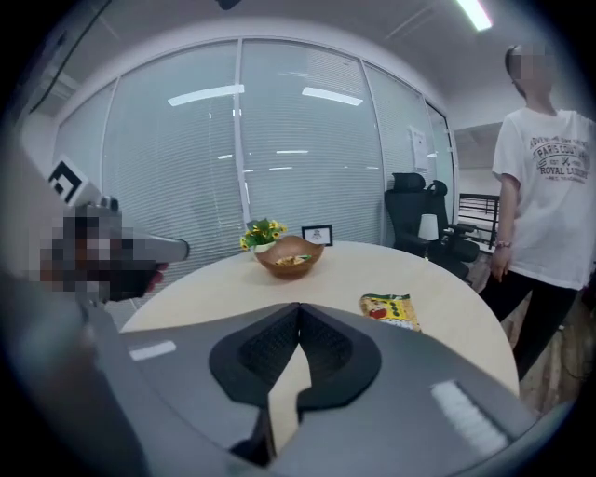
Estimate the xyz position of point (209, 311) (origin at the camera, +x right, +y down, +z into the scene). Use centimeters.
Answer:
(-24.0, 19.8, 30.6)

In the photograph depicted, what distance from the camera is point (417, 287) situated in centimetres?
29.5

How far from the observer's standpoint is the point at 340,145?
892 mm

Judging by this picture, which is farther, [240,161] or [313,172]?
[313,172]

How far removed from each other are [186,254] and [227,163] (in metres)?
0.793

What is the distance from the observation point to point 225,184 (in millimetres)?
747

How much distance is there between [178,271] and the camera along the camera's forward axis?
74.7cm

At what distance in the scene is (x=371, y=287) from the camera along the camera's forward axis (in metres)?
0.343

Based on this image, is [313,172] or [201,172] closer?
[201,172]

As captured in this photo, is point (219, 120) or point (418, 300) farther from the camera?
point (219, 120)

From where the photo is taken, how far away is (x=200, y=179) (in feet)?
2.276

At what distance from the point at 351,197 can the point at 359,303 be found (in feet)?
2.860

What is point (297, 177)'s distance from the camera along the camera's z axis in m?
0.857

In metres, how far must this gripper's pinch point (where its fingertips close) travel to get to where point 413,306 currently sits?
0.302

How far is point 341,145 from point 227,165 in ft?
2.553

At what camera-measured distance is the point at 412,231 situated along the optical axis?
3.299 feet

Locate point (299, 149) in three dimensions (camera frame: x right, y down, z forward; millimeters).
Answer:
(-7, -555, 820)

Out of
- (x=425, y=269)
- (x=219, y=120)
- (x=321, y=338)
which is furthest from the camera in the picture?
(x=219, y=120)

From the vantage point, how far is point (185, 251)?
0.450ft

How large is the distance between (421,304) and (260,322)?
0.352 meters

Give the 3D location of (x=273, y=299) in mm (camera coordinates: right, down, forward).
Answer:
(-72, 167, 349)

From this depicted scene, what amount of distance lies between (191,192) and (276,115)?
2.309 ft

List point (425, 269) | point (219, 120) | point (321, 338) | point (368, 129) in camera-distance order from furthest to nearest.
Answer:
point (368, 129) > point (219, 120) > point (425, 269) > point (321, 338)

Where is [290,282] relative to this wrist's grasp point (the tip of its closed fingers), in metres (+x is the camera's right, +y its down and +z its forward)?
(-0.025, 0.091, 0.315)

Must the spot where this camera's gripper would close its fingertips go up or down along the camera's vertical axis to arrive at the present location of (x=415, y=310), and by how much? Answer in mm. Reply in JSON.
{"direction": "down", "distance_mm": 104}

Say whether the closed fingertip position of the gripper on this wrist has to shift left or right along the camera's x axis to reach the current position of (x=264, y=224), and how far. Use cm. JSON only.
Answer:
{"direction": "left", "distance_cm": 13.6}

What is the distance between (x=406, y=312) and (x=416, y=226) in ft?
3.728
